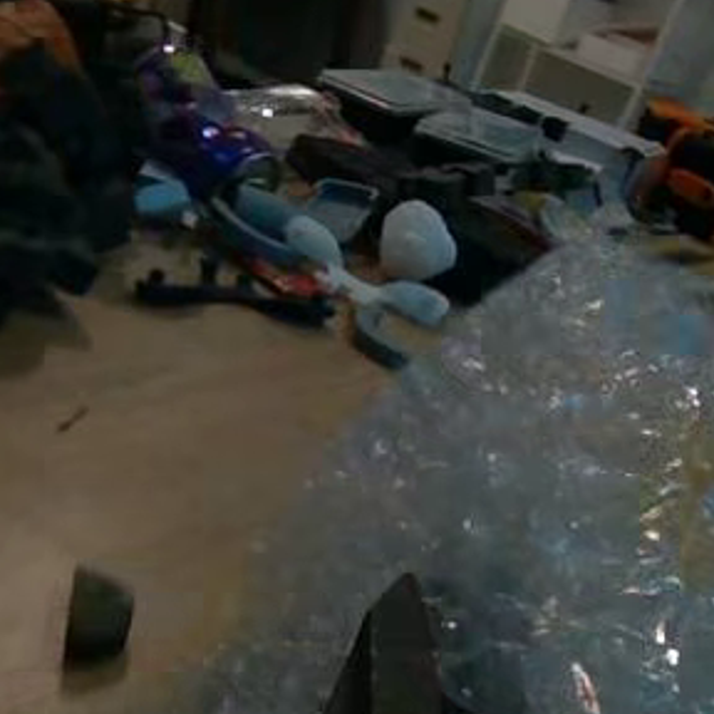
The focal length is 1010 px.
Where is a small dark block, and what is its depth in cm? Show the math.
Pixel: (92, 613)
Endpoints: (95, 663), (104, 577)
Span in pixels = sqrt((104 - 95)^2 + (663 - 577)^2) = 86 px
Real span: about 2.5 cm
Distance = focal length * real span / span in pixels = 1010 * 2.5 / 86 = 29.4 cm
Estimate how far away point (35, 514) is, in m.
0.328
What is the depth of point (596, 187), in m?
0.903
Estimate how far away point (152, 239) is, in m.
0.555
